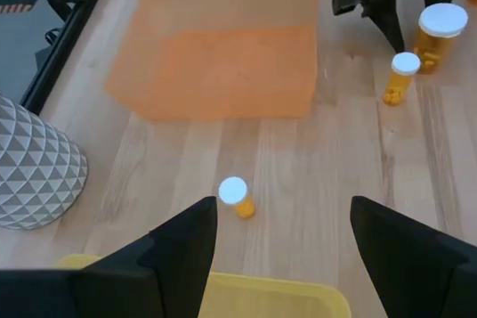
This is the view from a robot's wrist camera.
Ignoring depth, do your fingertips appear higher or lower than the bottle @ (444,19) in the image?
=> The fingertips are lower in the image.
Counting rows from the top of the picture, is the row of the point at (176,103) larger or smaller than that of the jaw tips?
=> The row number is smaller for the point at (176,103).
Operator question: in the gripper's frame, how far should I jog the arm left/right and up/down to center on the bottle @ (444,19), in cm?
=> The gripper should go 18.6 centimeters to the right and 9.3 centimeters up.
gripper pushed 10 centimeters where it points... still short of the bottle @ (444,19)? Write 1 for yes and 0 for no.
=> 1
